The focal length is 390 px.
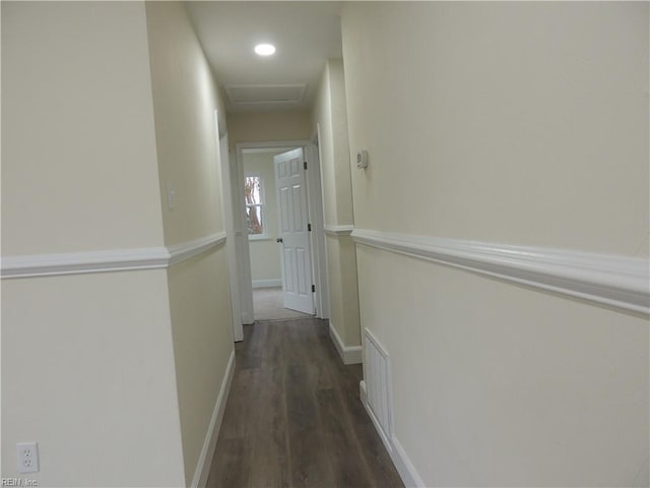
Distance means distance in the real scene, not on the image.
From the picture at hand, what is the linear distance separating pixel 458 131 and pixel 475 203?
21 centimetres

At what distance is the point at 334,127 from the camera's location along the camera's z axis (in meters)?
3.05

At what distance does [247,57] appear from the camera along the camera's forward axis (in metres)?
2.89

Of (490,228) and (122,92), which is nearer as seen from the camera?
(490,228)

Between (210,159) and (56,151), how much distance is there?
4.56 ft

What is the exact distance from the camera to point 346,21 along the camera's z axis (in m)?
2.22

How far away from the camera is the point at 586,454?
67 centimetres

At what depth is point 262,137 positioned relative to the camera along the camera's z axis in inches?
172

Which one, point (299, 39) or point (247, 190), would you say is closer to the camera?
point (299, 39)

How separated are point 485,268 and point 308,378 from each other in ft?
7.33

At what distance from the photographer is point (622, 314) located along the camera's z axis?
0.58 meters

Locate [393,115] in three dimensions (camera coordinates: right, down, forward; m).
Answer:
(0.27, -0.50, 1.53)

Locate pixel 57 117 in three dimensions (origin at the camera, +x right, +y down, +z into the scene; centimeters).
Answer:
(-92, -43, 135)

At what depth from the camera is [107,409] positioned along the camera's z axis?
1.42m

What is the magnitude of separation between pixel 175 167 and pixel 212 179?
1120mm

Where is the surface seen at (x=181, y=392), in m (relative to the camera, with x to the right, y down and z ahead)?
(-0.55, 0.57, 1.50)

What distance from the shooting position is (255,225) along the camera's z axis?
6.96m

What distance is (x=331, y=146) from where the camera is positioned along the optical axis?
318cm

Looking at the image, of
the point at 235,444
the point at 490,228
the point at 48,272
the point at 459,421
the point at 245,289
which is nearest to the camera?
the point at 490,228

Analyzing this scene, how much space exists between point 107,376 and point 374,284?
4.02ft

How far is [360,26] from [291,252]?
10.7 feet

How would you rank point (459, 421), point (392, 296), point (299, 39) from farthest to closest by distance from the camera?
point (299, 39) > point (392, 296) > point (459, 421)

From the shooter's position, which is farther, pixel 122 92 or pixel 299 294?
pixel 299 294
